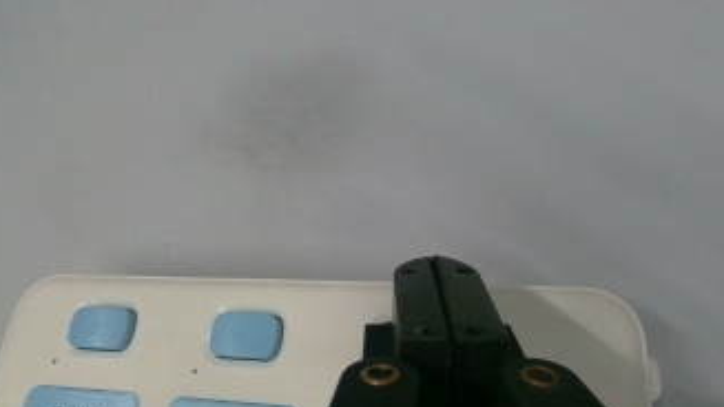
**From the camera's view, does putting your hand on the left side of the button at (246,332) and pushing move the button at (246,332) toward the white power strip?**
Yes.

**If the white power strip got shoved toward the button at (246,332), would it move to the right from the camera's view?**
No.

